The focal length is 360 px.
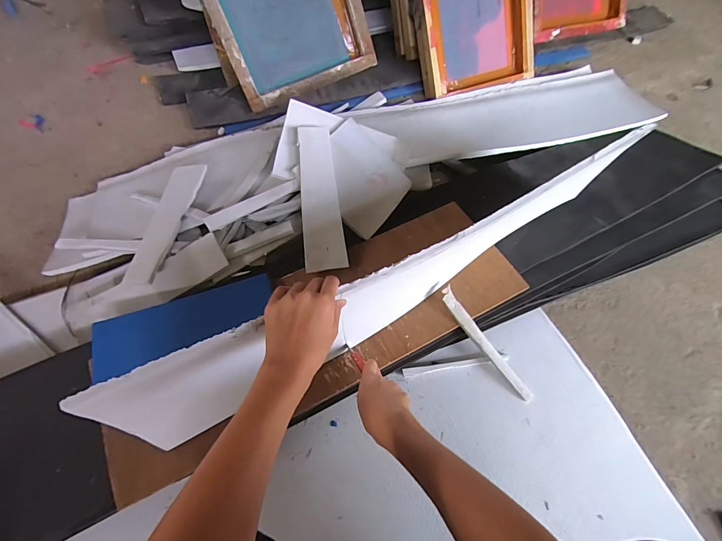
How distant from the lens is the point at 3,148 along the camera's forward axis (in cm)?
89.1

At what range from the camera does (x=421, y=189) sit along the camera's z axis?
29.21 inches

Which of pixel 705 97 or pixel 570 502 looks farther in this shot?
pixel 705 97

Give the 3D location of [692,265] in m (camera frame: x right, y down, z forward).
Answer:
(0.741, -0.011, 0.803)

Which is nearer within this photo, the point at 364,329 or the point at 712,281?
the point at 364,329

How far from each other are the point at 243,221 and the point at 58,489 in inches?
19.59

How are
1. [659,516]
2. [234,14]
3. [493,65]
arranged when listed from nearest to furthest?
[659,516]
[234,14]
[493,65]

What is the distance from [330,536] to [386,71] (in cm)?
110.1

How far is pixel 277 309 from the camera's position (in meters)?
0.362

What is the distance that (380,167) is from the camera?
0.731 metres

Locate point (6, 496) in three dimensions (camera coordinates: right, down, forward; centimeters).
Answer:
(-46.9, 29.9, 47.3)

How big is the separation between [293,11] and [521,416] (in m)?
1.054

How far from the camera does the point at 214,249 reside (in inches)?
25.89

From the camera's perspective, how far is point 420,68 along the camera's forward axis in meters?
1.016

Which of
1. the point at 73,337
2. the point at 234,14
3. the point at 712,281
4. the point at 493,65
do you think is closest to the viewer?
the point at 73,337

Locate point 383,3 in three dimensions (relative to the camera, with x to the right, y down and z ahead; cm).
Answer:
(6.6, -76.9, 103.1)

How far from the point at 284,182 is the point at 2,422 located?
0.566 meters

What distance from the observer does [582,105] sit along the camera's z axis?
3.151 feet

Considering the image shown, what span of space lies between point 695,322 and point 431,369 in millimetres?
568

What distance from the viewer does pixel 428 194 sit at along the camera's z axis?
2.448ft

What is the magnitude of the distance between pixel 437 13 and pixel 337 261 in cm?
73.2

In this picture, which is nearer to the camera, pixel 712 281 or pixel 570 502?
pixel 570 502

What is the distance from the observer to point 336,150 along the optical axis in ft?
2.328
